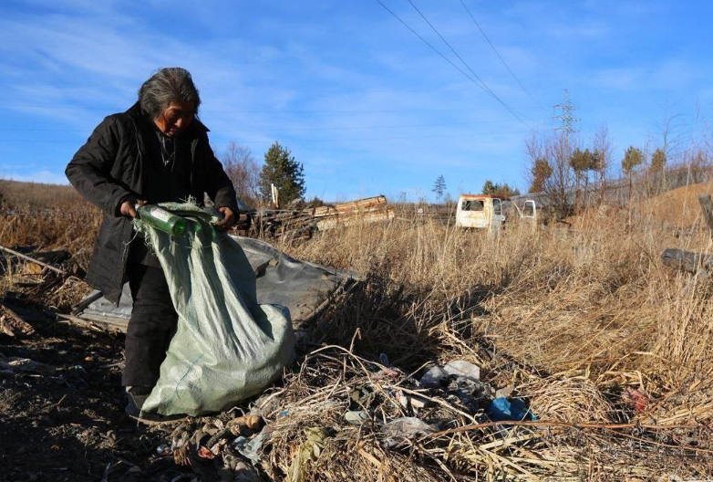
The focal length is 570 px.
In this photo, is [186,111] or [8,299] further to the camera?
[8,299]

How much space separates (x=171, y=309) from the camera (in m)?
2.70

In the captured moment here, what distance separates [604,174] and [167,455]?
34.3 ft

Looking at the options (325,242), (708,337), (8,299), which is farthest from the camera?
(325,242)

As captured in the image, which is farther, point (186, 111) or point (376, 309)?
point (376, 309)

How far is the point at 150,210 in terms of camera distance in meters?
2.38

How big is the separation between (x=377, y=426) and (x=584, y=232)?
543cm

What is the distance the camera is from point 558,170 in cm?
1477

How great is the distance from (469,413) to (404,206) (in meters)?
5.48

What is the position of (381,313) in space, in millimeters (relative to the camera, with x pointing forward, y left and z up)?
(3738, -163, -473)

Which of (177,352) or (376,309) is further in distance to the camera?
(376,309)

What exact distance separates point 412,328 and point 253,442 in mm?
1547

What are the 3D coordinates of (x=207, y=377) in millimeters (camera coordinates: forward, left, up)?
(2410, 627, -573)

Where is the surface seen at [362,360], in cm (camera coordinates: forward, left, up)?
(279, -3, -58)

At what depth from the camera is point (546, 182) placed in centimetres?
1523

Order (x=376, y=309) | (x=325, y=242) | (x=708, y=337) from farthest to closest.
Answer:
(x=325, y=242), (x=376, y=309), (x=708, y=337)

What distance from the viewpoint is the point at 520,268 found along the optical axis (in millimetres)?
5324

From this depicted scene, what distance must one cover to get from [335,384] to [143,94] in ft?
5.07

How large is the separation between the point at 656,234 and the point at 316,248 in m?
3.60

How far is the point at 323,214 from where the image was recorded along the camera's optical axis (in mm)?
8820

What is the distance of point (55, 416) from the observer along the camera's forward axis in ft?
8.00

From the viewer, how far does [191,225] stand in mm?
2586

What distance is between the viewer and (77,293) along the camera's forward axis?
476 centimetres
